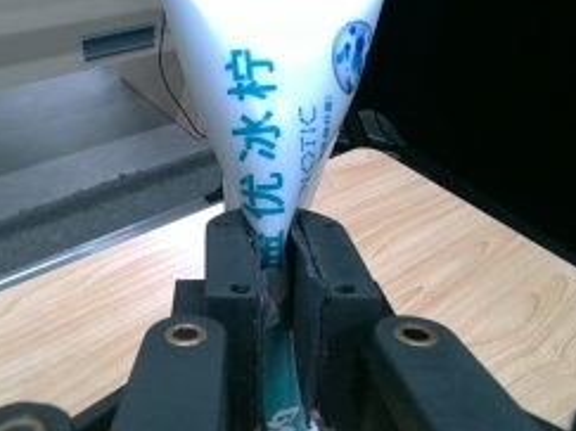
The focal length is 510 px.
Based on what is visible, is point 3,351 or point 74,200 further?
point 74,200

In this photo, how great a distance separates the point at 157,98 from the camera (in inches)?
70.12

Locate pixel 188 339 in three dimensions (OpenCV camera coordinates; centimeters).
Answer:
(-1.4, 1.7, 7.0)

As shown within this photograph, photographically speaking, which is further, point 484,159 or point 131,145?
point 131,145

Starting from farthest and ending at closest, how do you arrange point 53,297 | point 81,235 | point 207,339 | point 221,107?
point 81,235 > point 53,297 > point 221,107 > point 207,339

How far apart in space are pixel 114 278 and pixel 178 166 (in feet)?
3.767

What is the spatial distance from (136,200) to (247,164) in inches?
53.05

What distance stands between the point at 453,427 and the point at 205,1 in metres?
0.072

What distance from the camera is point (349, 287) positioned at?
0.082m

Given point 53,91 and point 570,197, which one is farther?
point 53,91

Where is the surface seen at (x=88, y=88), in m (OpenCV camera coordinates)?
(-0.737, -0.470, 1.819)

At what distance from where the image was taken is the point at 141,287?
39.6 centimetres

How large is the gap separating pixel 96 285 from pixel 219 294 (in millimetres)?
349

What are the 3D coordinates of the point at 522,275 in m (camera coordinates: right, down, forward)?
(0.200, 0.053, 0.474)

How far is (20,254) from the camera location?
115.8 centimetres

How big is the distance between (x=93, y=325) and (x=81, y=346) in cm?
2.0

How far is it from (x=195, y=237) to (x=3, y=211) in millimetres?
1029

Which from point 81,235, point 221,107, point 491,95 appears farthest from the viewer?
point 81,235

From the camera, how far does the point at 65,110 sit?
168.7 centimetres

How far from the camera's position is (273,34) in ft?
0.284

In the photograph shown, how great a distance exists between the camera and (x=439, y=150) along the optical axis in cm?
127.4

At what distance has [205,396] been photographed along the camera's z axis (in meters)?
0.059

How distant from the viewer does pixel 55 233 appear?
1.227 meters
